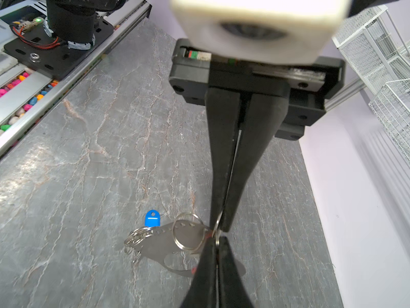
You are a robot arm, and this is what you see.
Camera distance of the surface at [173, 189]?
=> approx. 31.0 cm
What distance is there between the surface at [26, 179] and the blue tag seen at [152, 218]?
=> approx. 15.3 cm
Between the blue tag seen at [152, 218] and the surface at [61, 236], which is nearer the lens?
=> the surface at [61, 236]
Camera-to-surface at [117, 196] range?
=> approx. 25.9 cm
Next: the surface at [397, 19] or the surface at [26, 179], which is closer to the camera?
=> the surface at [26, 179]
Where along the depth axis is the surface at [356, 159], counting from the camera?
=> approx. 54.2 cm
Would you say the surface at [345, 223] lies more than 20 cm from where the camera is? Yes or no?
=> yes
